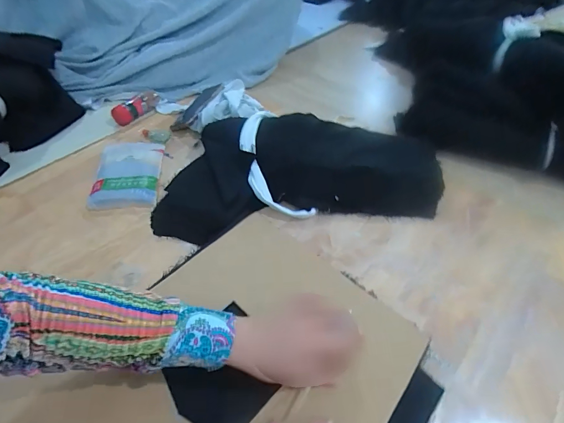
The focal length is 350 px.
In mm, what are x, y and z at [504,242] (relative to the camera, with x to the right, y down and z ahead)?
(342, 48, 541)

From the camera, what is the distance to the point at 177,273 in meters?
0.478

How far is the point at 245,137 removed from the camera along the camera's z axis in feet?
2.018

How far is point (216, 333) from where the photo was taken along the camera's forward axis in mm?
351

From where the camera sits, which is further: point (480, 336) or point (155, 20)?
point (155, 20)

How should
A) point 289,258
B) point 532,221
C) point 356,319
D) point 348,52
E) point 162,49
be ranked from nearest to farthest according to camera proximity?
1. point 356,319
2. point 289,258
3. point 532,221
4. point 162,49
5. point 348,52

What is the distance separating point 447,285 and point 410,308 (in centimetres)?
6.8

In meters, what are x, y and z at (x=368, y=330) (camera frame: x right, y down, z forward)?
(0.106, 0.146, 0.432)

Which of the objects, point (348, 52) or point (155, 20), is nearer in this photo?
point (155, 20)

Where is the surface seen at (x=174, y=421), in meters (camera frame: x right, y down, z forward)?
(-0.109, 0.214, 0.359)

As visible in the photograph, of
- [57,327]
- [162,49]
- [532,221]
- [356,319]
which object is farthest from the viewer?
[162,49]

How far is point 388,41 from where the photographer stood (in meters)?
1.038

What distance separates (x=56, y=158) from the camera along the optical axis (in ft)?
2.310

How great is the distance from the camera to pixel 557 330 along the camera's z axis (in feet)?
1.468

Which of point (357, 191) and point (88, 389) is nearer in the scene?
point (88, 389)

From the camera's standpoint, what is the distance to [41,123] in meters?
0.685

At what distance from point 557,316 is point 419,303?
0.575 feet

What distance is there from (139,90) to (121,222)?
38.3cm

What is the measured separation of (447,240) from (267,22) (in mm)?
723

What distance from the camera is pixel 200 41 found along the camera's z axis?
84.6 cm

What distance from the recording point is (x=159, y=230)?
1.826 ft

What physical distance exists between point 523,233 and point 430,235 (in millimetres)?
150

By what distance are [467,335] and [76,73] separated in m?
0.954
